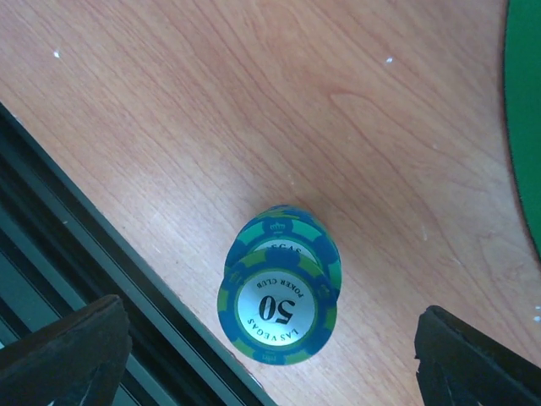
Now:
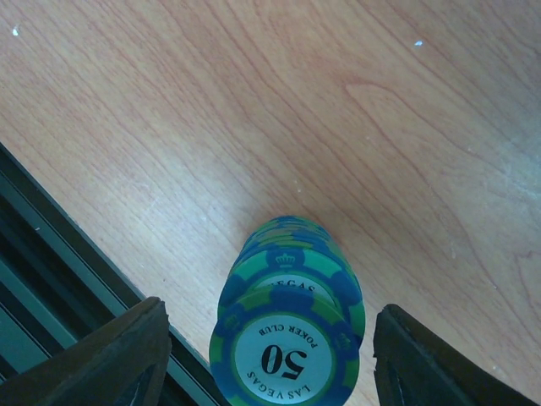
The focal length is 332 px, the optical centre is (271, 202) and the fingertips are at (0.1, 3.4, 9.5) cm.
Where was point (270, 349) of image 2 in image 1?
[265, 299]
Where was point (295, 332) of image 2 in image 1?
[285, 285]
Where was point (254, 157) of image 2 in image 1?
[254, 155]
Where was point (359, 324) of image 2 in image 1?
[336, 278]
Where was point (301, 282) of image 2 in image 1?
[290, 246]
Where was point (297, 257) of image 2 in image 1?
[287, 225]
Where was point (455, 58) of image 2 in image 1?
[419, 72]
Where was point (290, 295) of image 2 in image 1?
[281, 255]
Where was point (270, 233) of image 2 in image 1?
[267, 212]
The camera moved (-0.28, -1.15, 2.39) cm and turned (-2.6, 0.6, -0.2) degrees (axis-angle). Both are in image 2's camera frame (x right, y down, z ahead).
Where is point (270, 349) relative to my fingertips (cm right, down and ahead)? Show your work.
Same point in image 1: (265, 299)
Lens distortion: small
Without the rotation = (265, 299) rotated by (2.6, -0.6, 0.2) degrees = (261, 283)
Disparity in y = 283 - 349 = -66 px
Pixels from centre = 283 - 202 = 81 px
Depth = (focal length * move down - pixels from centre * move ahead) / disparity = (332 * (-1.15) - 81 * 2.39) / (-66) = (-381.8 - 193.59) / (-66) = -575.39 / (-66) = 8.7 cm
Right of the camera = (x - centre x) * depth / focal length = (270 - 271) * 8.7 / 332 = 0.0 cm
Down from the camera = (y - centre y) * depth / focal length = (349 - 202) * 8.7 / 332 = 3.9 cm
Offset = (right, down, depth) - fingertips = (0.0, 3.9, 8.7) - (0.1, 3.4, 9.5) = (-0.1, 0.5, -0.8) cm
Is that point where the fingertips would close? yes
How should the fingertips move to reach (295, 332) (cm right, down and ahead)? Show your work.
Same point in image 1: (285, 285)
Lens distortion: small
Without the rotation = (285, 285) rotated by (2.6, -0.6, 0.2) degrees = (281, 269)
Disparity in y = 269 - 332 = -63 px
Pixels from centre = 269 - 202 = 67 px
Depth = (focal length * move down - pixels from centre * move ahead) / disparity = (332 * (-1.15) - 67 * 2.39) / (-63) = (-381.8 - 160.13) / (-63) = -541.93 / (-63) = 8.6 cm
Right of the camera = (x - centre x) * depth / focal length = (295 - 271) * 8.6 / 332 = 0.6 cm
Down from the camera = (y - centre y) * depth / focal length = (332 - 202) * 8.6 / 332 = 3.4 cm
Offset = (right, down, depth) - fingertips = (0.6, 3.4, 8.6) - (0.1, 3.4, 9.5) = (0.5, 0.0, -0.9) cm
Is that point where the fingertips would close? yes
